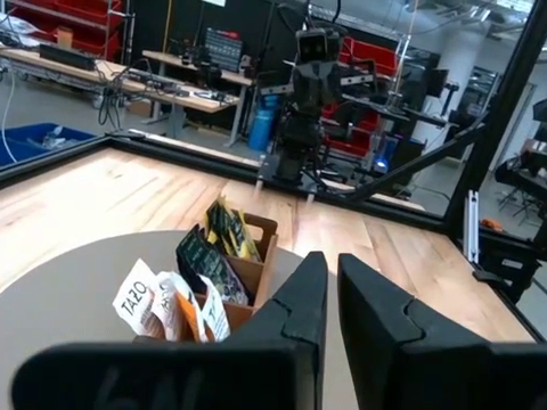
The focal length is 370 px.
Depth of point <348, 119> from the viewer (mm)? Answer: Looks like 4073 millimeters.
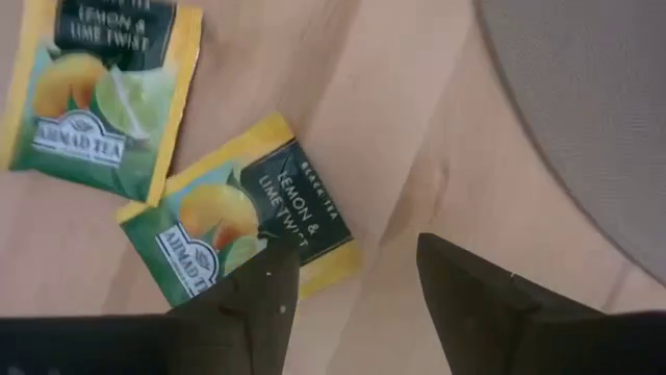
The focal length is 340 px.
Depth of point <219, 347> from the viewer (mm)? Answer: Looks like 45 millimeters.
